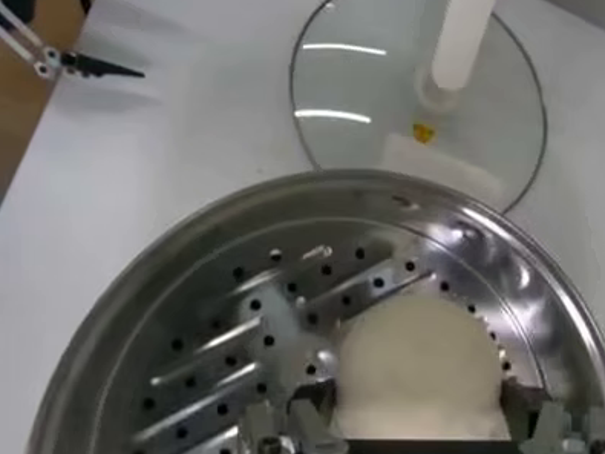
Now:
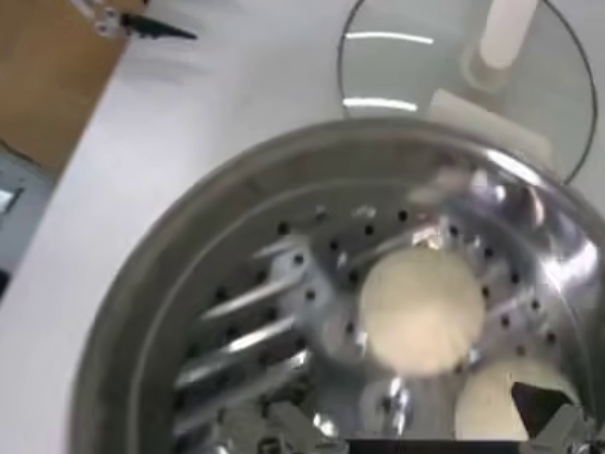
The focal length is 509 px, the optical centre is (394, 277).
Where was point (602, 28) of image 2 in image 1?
[550, 44]
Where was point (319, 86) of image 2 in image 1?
[271, 104]
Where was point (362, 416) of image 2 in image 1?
out of view
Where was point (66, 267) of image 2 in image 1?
[9, 306]
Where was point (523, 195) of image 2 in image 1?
[477, 235]
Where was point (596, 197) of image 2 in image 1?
[548, 212]
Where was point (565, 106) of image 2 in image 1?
[517, 123]
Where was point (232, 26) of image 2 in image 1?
[178, 47]
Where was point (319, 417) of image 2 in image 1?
out of view
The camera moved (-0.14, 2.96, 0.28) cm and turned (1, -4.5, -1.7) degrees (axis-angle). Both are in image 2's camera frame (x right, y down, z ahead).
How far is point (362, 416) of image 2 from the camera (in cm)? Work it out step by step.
Same point in image 1: out of view, so can't triangulate
Depth by eye ≈ 29.9 cm
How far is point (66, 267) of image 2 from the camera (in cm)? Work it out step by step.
Same point in image 1: (9, 306)
Lens distortion: small
With the camera's turn undone = (9, 306) rotated by (-1, 4.5, 1.7) degrees = (67, 303)
Disparity in y = 303 − 267 = 36 px
Pixels from centre = 303 − 277 = 26 px
Depth = (focal length × move down − pixels from centre × move ahead) / disparity = (509 × 2.96 − 26 × 0.28) / 36 = (1506.64 − 7.28) / 36 = 1499.36 / 36 = 41.6 cm
